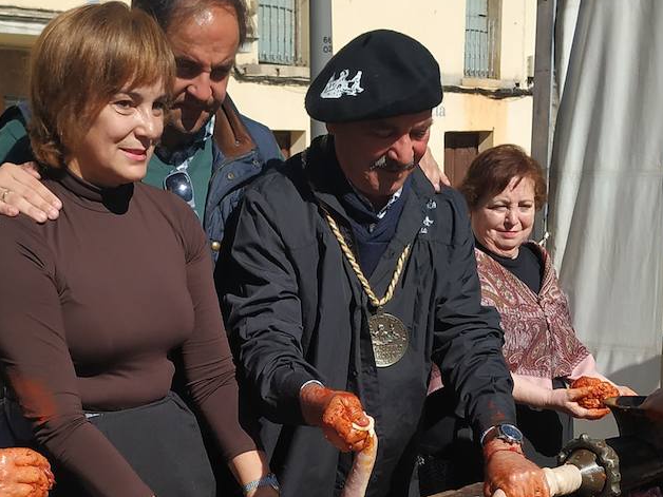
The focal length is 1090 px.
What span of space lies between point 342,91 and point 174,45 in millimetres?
476

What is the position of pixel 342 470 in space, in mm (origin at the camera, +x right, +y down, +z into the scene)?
(29, 581, 2811)

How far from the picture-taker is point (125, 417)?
2.39 m

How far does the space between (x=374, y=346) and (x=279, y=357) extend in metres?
0.31

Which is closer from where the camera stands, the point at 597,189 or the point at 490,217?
the point at 490,217

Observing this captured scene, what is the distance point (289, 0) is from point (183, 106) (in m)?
14.2

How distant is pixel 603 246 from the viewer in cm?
545

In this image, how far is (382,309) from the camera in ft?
9.16

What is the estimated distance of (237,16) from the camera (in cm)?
292

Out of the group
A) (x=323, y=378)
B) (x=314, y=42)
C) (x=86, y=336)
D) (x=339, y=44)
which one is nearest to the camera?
(x=86, y=336)

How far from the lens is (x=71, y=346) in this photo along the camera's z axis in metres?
2.30

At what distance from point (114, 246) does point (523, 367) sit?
5.55ft

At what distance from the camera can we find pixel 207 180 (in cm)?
305

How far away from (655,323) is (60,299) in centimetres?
372

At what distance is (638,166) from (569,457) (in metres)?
3.04

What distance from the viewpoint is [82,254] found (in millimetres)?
2317

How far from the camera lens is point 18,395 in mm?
2182

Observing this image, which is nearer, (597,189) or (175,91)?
(175,91)

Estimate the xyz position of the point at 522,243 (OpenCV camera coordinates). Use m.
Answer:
(0.67, -0.01, 3.89)

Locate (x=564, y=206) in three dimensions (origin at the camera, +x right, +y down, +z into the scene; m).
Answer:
(1.18, -0.21, 5.60)

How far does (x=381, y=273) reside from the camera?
2795 mm

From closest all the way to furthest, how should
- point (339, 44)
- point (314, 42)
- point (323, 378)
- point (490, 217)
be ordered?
point (323, 378)
point (490, 217)
point (314, 42)
point (339, 44)

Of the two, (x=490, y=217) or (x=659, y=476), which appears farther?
(x=490, y=217)
